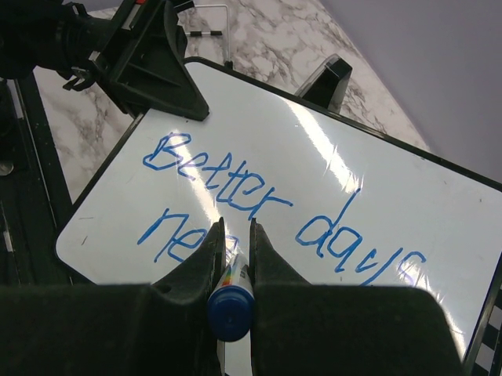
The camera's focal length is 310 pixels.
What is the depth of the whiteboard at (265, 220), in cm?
21.7
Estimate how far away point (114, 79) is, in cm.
24.4
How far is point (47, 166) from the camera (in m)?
0.54
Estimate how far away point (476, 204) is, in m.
0.22
